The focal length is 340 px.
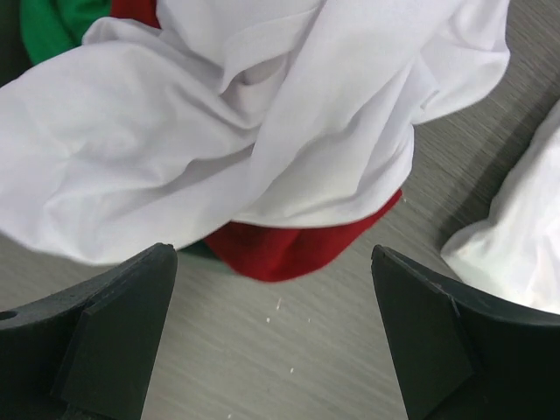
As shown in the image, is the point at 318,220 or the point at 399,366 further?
the point at 318,220

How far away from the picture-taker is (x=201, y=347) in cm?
30.5

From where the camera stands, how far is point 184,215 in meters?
0.198

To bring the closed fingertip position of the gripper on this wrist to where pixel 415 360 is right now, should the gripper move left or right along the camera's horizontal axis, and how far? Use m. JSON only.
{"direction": "right", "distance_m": 0.044}

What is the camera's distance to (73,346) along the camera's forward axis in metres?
0.075

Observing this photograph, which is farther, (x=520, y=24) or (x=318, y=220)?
(x=520, y=24)

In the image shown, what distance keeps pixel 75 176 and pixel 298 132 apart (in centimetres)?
13.0

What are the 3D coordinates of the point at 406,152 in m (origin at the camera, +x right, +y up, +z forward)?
(0.070, 0.033, 0.192)

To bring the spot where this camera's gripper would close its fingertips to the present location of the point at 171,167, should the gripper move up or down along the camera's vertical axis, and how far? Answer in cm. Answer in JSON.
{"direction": "up", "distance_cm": 4.3}

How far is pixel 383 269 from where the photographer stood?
5.29 inches

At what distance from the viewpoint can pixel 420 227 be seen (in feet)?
1.003

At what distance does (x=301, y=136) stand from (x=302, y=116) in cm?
1.0

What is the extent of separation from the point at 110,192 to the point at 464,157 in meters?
0.281

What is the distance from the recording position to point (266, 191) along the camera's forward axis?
8.02 inches

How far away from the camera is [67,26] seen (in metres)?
0.211

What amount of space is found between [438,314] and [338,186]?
11.2 centimetres

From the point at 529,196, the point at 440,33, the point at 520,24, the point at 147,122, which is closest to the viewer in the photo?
the point at 440,33

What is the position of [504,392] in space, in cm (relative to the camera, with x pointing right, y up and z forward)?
(4.4, -3.5, 6.6)

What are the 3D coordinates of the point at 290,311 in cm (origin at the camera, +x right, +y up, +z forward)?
(0.8, -8.9, 30.7)

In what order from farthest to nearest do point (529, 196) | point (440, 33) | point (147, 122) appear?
1. point (529, 196)
2. point (147, 122)
3. point (440, 33)

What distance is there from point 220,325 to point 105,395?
8.68 inches

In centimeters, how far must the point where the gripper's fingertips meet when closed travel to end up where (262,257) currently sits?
7.7

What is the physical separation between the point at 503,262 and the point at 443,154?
10.2cm

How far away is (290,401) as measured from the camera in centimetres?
32.1

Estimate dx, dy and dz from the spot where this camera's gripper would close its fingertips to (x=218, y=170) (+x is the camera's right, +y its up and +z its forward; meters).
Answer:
(-0.033, 0.042, 0.049)

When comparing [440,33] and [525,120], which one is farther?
[525,120]

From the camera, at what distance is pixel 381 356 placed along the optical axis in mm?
322
